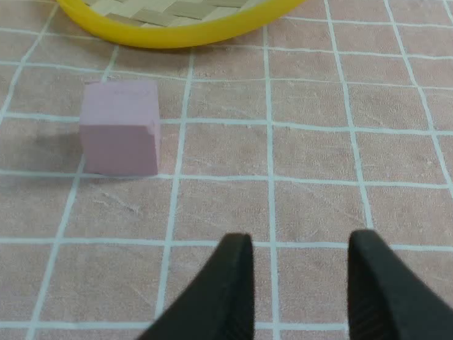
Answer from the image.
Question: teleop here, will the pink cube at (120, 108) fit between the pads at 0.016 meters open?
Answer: no

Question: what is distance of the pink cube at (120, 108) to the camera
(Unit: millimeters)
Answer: Somewhere near 268 millimeters.

